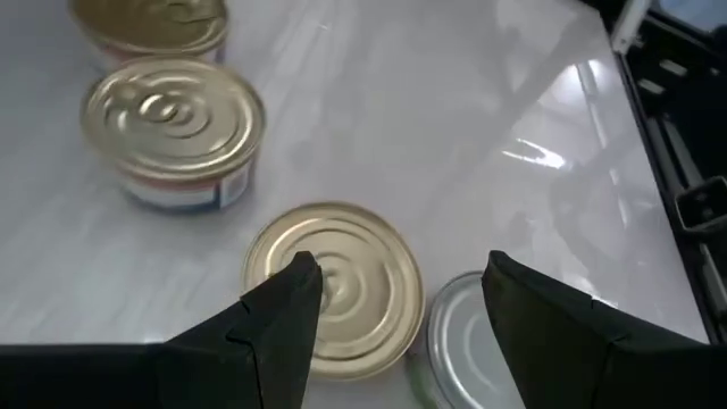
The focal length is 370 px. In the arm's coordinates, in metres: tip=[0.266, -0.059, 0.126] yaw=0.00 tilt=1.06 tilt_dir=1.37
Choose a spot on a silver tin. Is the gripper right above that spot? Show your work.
Silver tin: at (466, 342)
Spot straight below the gripper: (337, 343)
Error right in the image ~ 0.070 m
Error up in the image ~ 0.011 m
Image right, in the arm's axes = (cos(yaw), sin(yaw)) = (cos(0.00), sin(0.00)) = (1.000, 0.000)
Image up, in the arm's axes = (-sin(yaw), cos(yaw)) = (0.000, 1.000)
Move = error right * image right + error up * image up = 0.070 * (1.000, 0.000) + 0.011 * (0.000, 1.000) = (0.070, 0.011) m
Goal = tip + move = (0.266, -0.059) + (0.070, 0.011) = (0.336, -0.048) m
Length of the move = sqrt(0.070**2 + 0.011**2) = 0.071 m
Lined up (within 0.02 m)? 0.071 >= 0.02, so no
